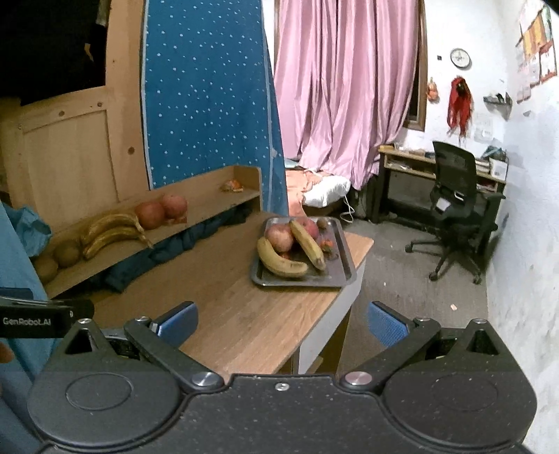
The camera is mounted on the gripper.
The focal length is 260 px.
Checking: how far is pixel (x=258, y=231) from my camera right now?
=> approx. 0.690 metres
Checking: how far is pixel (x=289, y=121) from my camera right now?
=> approx. 2.681 metres
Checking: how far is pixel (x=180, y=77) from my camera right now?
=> approx. 0.531 metres
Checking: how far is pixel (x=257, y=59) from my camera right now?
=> approx. 0.675 metres
